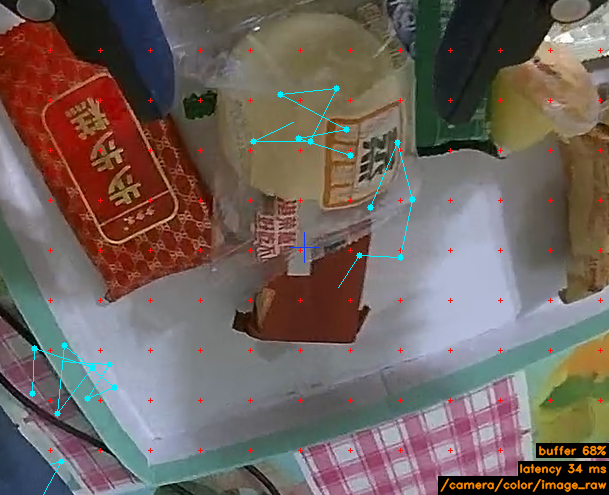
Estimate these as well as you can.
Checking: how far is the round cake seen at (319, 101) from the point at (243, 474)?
215mm
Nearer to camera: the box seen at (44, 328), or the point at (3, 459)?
the box seen at (44, 328)
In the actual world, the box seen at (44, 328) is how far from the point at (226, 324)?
79mm
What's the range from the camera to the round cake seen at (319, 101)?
136mm
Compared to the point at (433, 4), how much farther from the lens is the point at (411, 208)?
59mm
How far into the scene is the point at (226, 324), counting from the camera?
236mm
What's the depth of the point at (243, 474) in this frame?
274mm
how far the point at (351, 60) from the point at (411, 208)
101mm
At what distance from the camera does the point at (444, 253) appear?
238mm
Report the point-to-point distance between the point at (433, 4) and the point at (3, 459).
308mm
